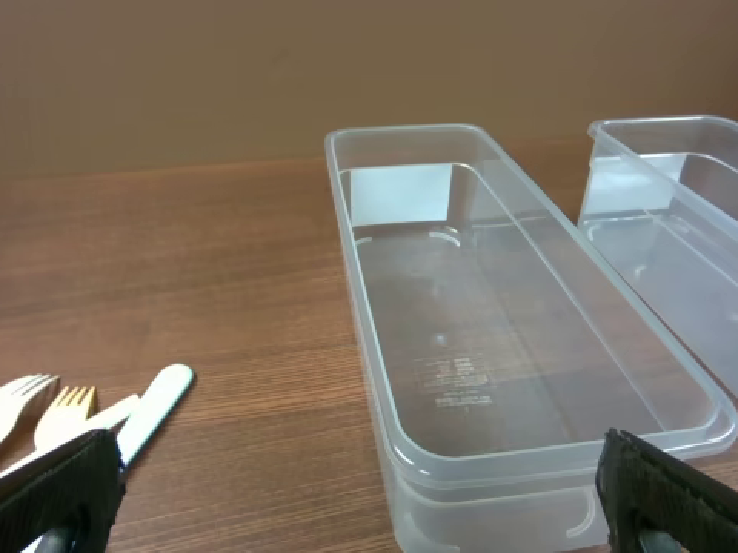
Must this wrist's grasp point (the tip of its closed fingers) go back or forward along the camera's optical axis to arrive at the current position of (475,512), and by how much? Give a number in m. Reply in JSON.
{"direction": "forward", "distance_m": 0.087}

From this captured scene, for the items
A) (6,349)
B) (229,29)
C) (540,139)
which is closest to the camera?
(6,349)

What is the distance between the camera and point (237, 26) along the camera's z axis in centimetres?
51.4

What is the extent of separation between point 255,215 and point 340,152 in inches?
5.17

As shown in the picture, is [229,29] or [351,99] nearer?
[229,29]

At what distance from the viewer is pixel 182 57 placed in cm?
52.1

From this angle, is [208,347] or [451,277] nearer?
[208,347]

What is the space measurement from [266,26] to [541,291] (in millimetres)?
397

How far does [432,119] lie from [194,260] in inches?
13.56

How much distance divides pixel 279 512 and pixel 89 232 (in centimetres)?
34.9

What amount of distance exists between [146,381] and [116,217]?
9.47 inches

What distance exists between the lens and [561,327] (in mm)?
309

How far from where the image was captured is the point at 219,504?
253 mm

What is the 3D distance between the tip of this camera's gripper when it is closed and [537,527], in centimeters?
14.6

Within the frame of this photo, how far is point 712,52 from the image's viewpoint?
62.8 centimetres

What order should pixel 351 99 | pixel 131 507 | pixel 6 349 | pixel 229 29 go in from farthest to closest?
pixel 351 99 → pixel 229 29 → pixel 6 349 → pixel 131 507

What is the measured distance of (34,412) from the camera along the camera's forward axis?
0.966ft

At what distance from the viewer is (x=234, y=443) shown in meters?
0.283

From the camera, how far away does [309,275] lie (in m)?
0.412

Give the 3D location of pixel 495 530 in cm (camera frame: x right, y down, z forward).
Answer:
(5.1, 10.1, 19.8)

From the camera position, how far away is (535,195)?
32.2cm

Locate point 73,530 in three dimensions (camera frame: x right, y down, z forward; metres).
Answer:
(-0.049, 0.042, 0.082)

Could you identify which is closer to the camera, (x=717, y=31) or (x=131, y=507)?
(x=131, y=507)

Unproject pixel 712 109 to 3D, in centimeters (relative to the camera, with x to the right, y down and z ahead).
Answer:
(46.6, -22.6, 67.8)

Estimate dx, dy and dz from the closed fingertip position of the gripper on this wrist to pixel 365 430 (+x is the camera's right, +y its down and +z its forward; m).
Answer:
(0.000, 0.056, 0.195)

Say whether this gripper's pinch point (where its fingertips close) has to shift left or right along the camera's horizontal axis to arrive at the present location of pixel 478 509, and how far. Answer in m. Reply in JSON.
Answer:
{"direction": "right", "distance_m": 0.042}

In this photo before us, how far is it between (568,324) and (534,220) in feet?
0.239
